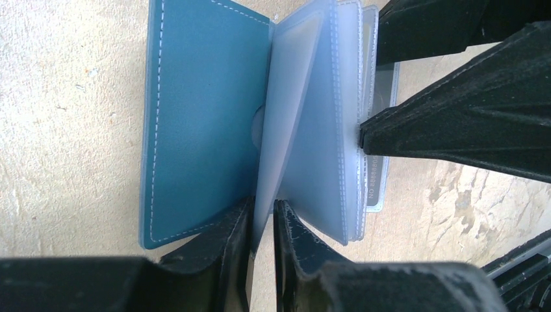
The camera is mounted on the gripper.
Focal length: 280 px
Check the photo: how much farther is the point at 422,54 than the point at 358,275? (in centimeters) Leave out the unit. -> 10.4
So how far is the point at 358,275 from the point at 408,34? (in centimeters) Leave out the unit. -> 13.1
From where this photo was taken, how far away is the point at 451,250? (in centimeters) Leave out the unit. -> 26.6
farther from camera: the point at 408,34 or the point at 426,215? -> point at 426,215
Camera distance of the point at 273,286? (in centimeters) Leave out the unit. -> 18.0
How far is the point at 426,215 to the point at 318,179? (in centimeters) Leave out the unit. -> 16.7
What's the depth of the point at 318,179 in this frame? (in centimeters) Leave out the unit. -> 12.1
